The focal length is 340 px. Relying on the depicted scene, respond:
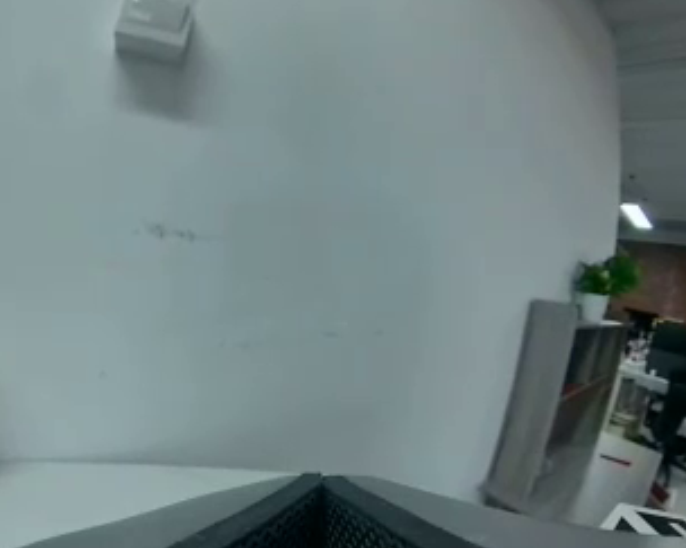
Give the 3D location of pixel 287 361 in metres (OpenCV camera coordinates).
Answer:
(-0.086, 0.138, 0.518)

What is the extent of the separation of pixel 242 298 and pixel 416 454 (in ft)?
1.852

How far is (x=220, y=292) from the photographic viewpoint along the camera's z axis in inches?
17.71

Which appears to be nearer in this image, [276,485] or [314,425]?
[276,485]

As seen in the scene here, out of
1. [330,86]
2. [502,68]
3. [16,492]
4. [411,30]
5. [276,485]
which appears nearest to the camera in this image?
[276,485]

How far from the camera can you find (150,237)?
0.392 meters

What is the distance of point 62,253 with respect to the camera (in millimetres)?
332

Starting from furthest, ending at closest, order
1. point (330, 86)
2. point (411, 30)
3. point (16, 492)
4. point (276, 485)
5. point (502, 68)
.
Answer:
point (502, 68)
point (411, 30)
point (330, 86)
point (16, 492)
point (276, 485)

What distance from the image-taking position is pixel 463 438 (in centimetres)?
83.9

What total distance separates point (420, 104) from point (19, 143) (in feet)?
2.134

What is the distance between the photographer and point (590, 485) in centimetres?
93.8

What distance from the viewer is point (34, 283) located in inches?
12.40

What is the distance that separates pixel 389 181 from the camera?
0.605 meters

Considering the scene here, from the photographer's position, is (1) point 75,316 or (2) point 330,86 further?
(2) point 330,86

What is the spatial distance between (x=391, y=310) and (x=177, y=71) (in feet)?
1.700

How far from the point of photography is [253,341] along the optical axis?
1.588 ft

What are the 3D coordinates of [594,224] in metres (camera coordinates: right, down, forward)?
(1.056, -0.225, 1.277)

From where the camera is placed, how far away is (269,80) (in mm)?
463

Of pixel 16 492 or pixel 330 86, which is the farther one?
pixel 330 86

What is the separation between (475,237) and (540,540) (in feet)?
2.500

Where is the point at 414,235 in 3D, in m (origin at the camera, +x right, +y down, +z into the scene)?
(0.136, -0.074, 0.651)

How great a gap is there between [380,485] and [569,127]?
1.394 meters

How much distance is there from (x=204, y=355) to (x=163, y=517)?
40.5cm
